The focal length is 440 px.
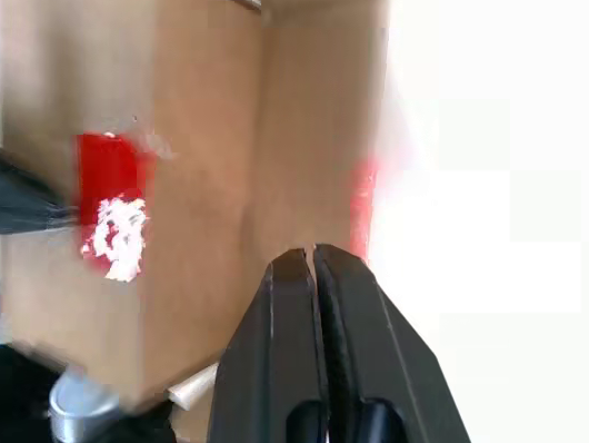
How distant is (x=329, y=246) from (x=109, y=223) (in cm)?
7.1

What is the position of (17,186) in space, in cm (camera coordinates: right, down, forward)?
(-8.3, -1.0, 13.0)

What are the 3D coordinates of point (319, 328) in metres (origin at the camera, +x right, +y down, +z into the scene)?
(0.004, 0.016, 0.067)

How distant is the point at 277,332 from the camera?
0.064m

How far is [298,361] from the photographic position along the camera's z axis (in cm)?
6.0

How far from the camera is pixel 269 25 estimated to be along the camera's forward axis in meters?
0.172

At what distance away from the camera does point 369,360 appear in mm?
61

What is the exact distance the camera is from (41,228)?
135mm

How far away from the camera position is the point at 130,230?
0.405 feet

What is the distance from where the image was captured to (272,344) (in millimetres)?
62

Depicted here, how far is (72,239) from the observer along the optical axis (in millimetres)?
133

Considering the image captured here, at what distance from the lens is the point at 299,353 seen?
0.061m

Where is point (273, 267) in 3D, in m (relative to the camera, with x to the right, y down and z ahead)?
(-0.004, 0.009, 0.082)
